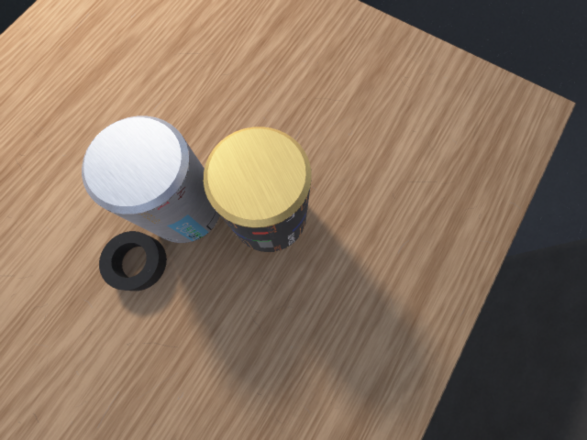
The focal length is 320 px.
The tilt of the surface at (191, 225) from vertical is 0 deg.
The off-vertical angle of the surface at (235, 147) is 90 deg.
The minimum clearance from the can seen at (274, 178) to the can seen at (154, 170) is 0.4 inches.
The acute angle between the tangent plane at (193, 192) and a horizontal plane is 90 deg.
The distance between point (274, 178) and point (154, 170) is 3.2 inches.
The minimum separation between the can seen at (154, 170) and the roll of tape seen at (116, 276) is 0.2 inches.
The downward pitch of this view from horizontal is 75 deg.
